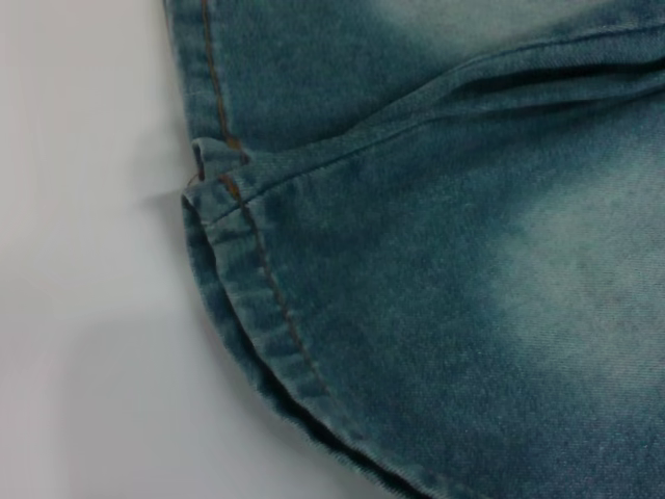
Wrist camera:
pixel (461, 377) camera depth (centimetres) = 22.9
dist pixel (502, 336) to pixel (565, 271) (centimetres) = 3.9
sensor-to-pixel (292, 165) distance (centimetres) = 22.1
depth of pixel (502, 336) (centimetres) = 23.5
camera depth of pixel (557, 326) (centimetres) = 24.0
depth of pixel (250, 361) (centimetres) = 22.4
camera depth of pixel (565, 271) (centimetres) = 24.8
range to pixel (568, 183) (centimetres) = 25.3
